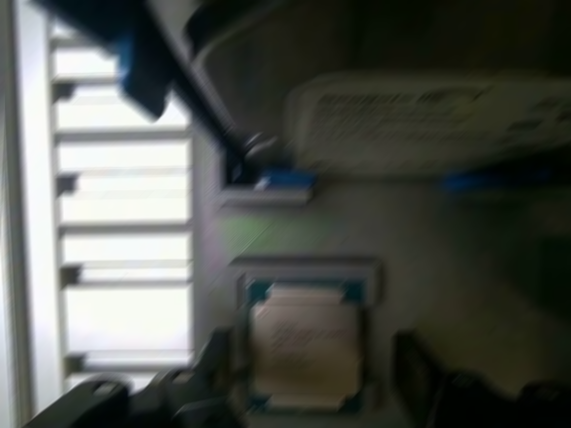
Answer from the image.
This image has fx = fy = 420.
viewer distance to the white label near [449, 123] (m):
0.076
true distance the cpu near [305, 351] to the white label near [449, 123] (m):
0.110
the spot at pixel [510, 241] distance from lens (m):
0.171
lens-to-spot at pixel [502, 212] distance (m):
0.171
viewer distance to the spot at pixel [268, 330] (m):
0.160
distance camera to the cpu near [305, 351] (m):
0.159
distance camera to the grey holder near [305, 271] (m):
0.163
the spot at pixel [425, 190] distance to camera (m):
0.171
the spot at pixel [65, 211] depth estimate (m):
0.181
